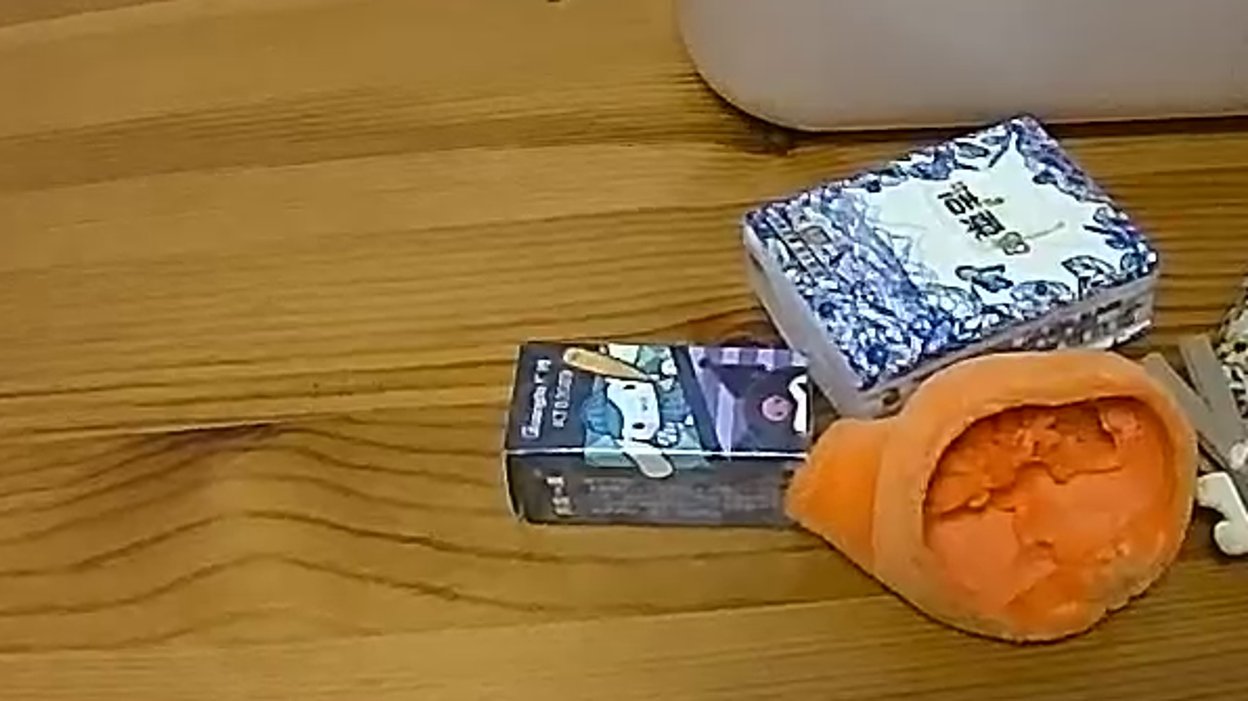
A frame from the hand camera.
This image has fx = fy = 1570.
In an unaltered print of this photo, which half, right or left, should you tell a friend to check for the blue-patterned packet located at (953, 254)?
Right

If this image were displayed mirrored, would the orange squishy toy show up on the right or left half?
Left

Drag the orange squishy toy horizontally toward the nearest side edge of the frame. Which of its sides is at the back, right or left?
Left

